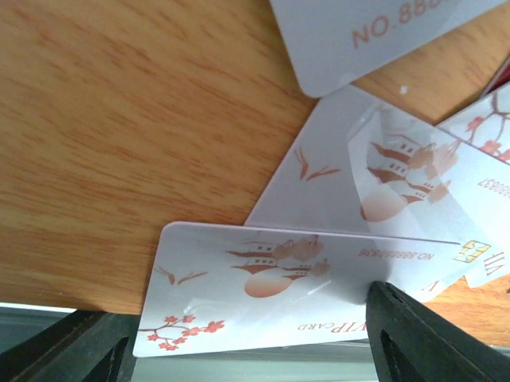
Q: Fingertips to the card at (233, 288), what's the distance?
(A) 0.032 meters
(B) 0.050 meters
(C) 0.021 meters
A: C
